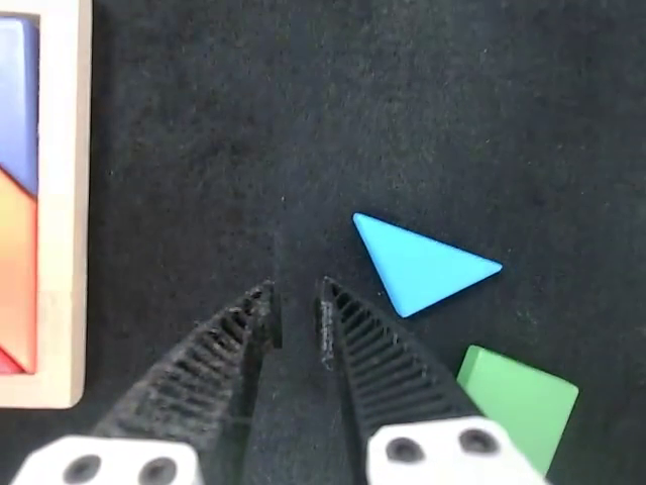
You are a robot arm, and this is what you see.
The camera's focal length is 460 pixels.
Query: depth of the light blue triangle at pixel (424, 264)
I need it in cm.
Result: 13.7
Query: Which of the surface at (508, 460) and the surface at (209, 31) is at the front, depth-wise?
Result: surface at (508, 460)
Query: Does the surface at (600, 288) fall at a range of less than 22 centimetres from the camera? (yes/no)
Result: yes
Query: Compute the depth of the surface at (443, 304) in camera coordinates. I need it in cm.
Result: 14.7
